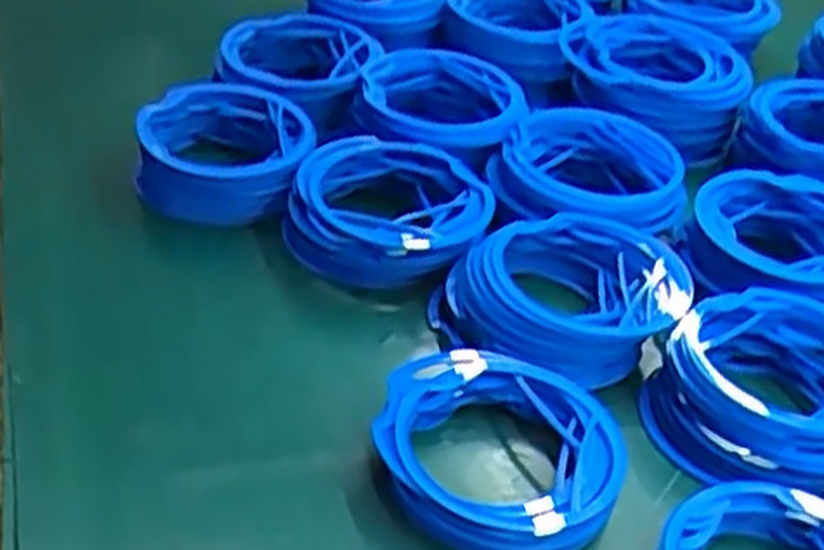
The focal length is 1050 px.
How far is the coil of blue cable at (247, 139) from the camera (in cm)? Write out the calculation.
Edges: (137, 145), (316, 145)
Actual size ≈ 10.0 cm
Size in pixels = 316 - 137 = 179 px
Depth = focal length × actual size / size in pixels = 1050 × 10.0 / 179 = 58.7 cm
